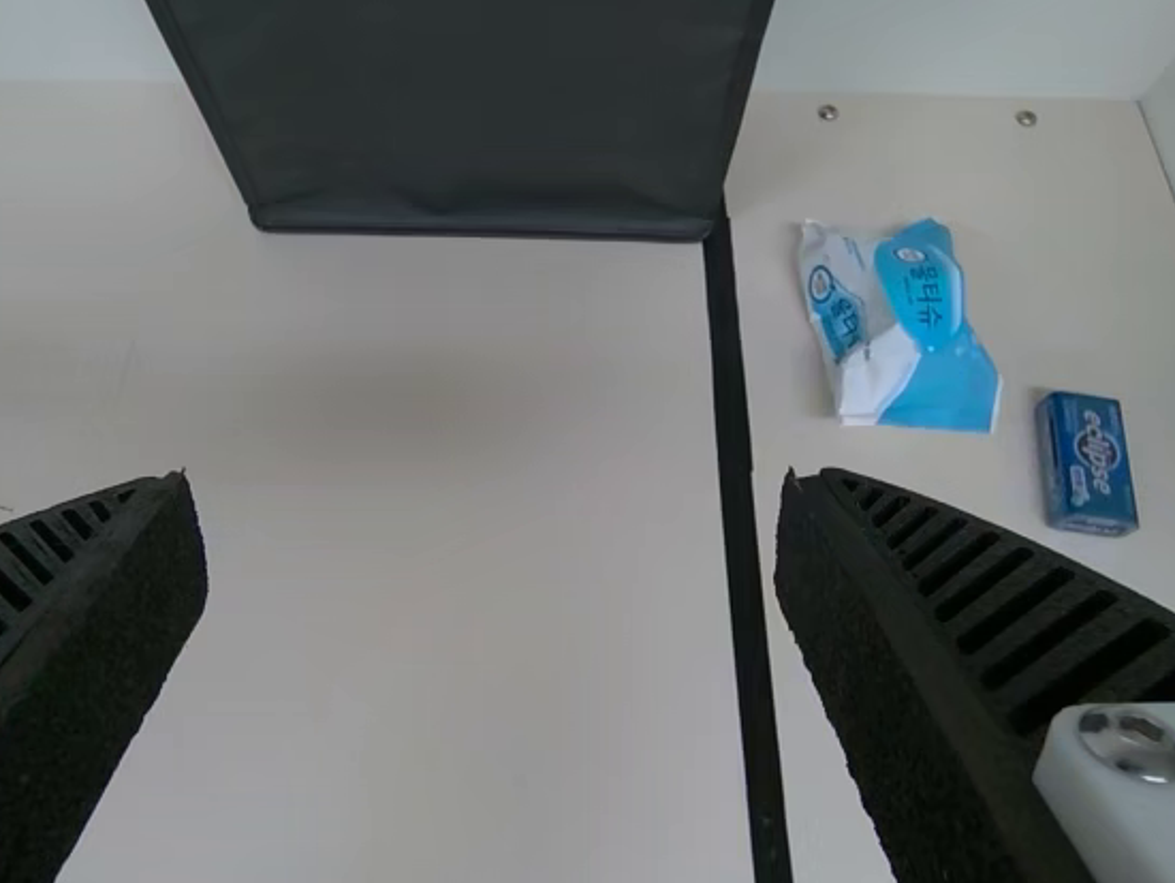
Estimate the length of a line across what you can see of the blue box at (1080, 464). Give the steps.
Actual size ~ 4.4 cm
Edges: (1043, 468), (1128, 460)
Size in the image = sqrt((1128 - 1043)**2 + (468 - 460)**2) = 85 px
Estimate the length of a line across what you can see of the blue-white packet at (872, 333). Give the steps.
Actual size ~ 7.9 cm
Edges: (821, 348), (965, 308)
Size in the image = sqrt((965 - 821)**2 + (348 - 308)**2) = 149 px
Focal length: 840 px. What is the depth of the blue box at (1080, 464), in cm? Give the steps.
Depth = focal length * actual size / size in the image = 840 * 4.4 / 85 = 43.5 cm
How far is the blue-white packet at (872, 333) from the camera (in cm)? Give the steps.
Depth = focal length * actual size / size in the image = 840 * 7.9 / 149 = 44.5 cm
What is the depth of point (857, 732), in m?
0.09
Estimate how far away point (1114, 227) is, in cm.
54.9
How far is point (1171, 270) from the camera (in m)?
0.53
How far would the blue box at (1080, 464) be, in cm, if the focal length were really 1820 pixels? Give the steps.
Depth = focal length * actual size / size in the image = 1820 * 4.4 / 85 = 94.2 cm
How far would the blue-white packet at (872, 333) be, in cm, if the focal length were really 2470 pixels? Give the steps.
Depth = focal length * actual size / size in the image = 2470 * 7.9 / 149 = 131.0 cm
